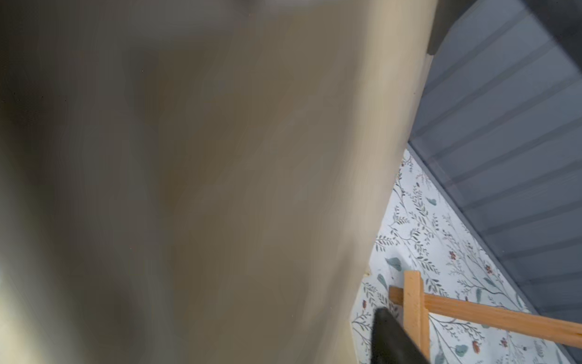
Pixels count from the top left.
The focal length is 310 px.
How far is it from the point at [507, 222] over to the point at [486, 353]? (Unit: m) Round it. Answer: 0.21 m
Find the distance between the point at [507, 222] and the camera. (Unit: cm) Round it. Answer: 58 cm
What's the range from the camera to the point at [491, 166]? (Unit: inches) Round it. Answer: 22 in
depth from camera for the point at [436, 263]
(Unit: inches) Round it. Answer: 21 in
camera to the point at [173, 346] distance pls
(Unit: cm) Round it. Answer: 7 cm
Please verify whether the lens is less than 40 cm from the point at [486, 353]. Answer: No
